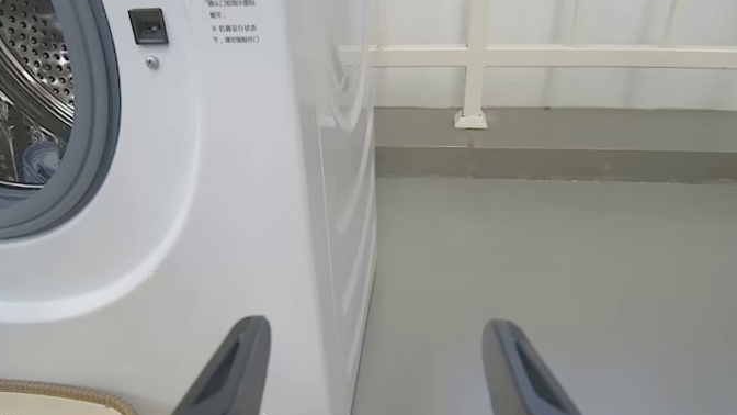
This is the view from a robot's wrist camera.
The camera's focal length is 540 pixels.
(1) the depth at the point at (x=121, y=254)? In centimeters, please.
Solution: 43.0 cm.
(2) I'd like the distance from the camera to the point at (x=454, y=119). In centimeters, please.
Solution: 117.2 cm or so.
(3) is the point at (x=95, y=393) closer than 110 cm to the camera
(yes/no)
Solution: Yes.
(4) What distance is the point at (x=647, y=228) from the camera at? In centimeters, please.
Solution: It's roughly 95.8 cm from the lens.
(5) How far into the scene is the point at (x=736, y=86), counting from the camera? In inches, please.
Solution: About 47.7 in from the camera.
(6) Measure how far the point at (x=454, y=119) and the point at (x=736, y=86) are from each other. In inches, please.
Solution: ~24.8 in
